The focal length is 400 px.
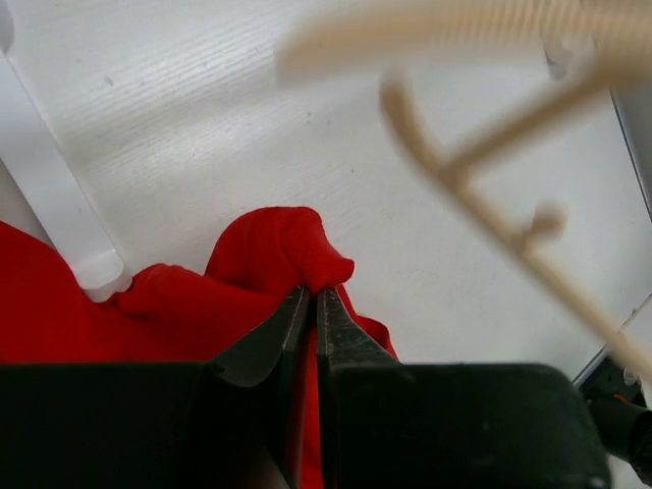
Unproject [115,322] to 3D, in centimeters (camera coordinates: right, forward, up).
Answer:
(-13.1, 24.3, -4.4)

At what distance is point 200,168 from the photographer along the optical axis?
0.29 meters

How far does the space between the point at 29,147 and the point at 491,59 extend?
0.41m

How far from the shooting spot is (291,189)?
0.32 meters

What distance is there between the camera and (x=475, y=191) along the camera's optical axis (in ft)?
1.32

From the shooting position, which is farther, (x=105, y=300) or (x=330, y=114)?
(x=330, y=114)

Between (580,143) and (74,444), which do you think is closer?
(74,444)

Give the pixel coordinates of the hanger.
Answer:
(473, 198)

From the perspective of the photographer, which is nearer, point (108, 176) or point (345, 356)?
point (345, 356)

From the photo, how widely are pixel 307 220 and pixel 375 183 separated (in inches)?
8.35

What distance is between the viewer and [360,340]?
0.298ft

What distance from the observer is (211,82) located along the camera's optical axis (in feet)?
0.96

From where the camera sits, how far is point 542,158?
443 mm

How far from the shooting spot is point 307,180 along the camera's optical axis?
32.7 cm

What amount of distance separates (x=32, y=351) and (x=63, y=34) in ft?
0.65

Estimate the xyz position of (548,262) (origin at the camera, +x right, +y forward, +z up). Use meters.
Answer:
(0.250, 0.451, -0.014)

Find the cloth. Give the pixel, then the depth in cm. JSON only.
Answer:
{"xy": [274, 255], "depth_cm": 15.6}

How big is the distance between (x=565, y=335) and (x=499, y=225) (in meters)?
0.17

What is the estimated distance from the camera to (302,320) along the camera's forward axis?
0.11 m
